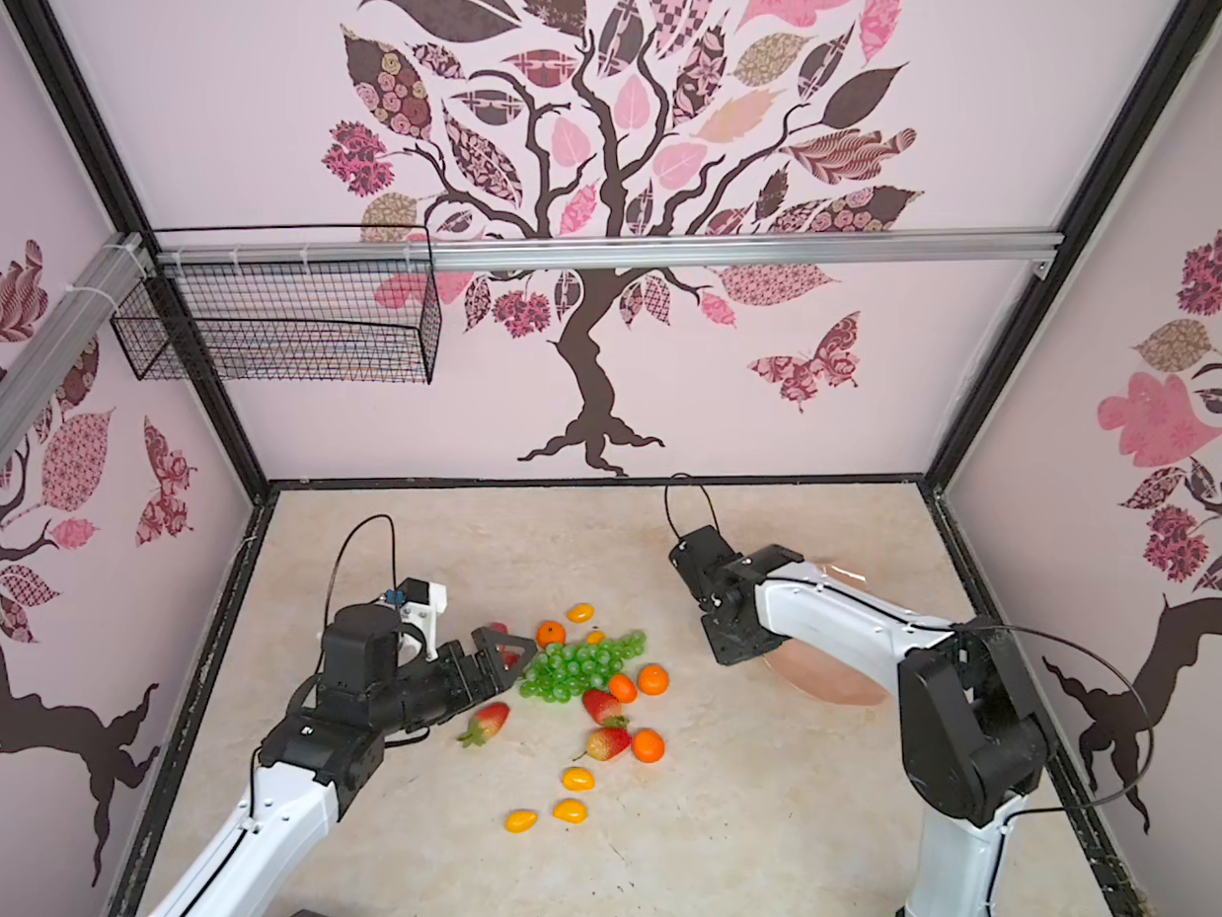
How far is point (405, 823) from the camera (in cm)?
87.6
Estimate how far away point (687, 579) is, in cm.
80.9
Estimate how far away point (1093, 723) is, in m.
0.939
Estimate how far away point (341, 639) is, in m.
0.601
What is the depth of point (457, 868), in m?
0.845
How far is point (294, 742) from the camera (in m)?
0.576
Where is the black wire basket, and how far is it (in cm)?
(245, 301), 95.6 cm
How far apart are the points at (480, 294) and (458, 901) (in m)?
0.788
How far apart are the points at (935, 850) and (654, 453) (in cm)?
78.2
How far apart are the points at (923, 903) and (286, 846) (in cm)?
54.9
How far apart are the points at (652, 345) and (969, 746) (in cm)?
74.8
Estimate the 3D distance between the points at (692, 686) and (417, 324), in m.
0.591
